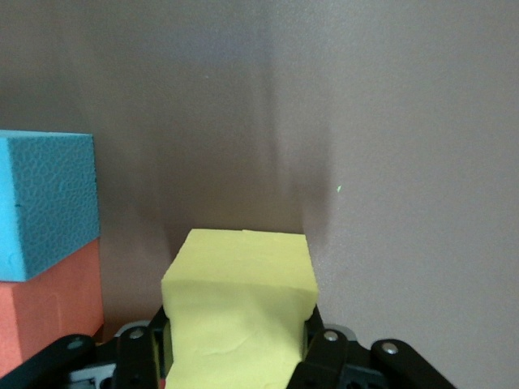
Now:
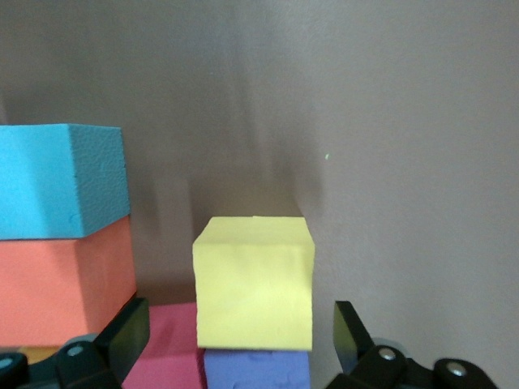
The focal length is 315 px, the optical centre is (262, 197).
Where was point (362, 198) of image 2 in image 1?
[376, 240]
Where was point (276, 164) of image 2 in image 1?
[278, 192]
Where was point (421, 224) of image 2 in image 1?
[442, 274]
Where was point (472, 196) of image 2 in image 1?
[506, 247]
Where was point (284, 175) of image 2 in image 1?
[286, 206]
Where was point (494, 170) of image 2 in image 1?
out of view
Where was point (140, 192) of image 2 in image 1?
[113, 212]
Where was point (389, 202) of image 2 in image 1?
[408, 246]
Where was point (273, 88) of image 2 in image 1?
[281, 102]
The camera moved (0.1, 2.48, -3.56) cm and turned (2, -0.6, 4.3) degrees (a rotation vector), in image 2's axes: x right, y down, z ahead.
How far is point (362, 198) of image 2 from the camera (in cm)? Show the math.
Same point in image 1: (376, 240)
Lens distortion: small
Corrected for the turn = (376, 240) rotated by (-2, 0.6, -4.3) degrees = (384, 243)
Disparity in y = 243 − 198 = 45 px
Pixels from centre = 243 − 197 = 46 px
Depth = (focal length × move down − pixels from centre × move ahead) ÷ disparity = (315 × 2.48 − 46 × (-3.56)) ÷ 45 = (781.2 − (-163.76)) ÷ 45 = 944.96 ÷ 45 = 21.0 cm
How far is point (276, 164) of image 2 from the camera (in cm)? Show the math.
Same point in image 1: (278, 192)
Lens distortion: small
Corrected for the turn = (278, 192) rotated by (-2, 0.6, -4.3) degrees = (281, 202)
Disparity in y = 202 − 164 = 38 px
Pixels from centre = 202 − 197 = 5 px
Depth = (focal length × move down − pixels from centre × move ahead) ÷ disparity = (315 × 2.48 − 5 × (-3.56)) ÷ 38 = (781.2 − (-17.8)) ÷ 38 = 799 ÷ 38 = 21.0 cm
